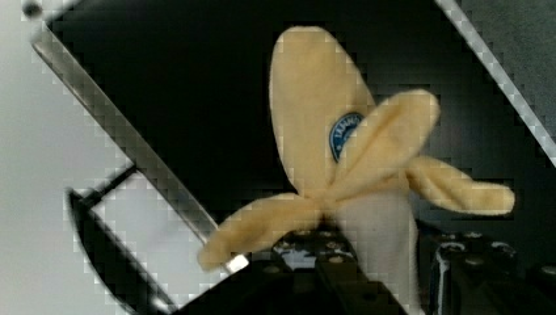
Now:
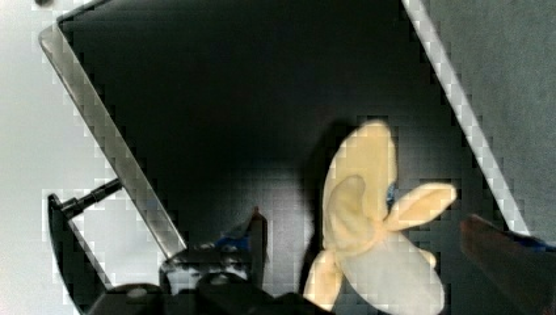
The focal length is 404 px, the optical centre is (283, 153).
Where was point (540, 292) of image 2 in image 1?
on the gripper
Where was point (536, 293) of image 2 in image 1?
on the gripper
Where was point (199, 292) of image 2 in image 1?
on the gripper
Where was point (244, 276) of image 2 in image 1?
on the gripper
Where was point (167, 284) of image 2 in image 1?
on the gripper
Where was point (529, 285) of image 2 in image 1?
on the gripper
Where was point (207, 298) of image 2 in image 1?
on the gripper
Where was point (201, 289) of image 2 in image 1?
on the gripper
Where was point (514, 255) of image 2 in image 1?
on the gripper
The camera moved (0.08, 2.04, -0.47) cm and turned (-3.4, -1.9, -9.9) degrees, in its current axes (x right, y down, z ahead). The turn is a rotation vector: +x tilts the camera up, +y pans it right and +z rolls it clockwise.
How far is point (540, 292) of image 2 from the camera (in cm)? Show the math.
Match in image 1: it moves with the camera, so can't triangulate
Depth ≈ 12.0 cm
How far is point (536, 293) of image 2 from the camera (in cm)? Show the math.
Match in image 1: it moves with the camera, so can't triangulate
Depth ≈ 12.1 cm
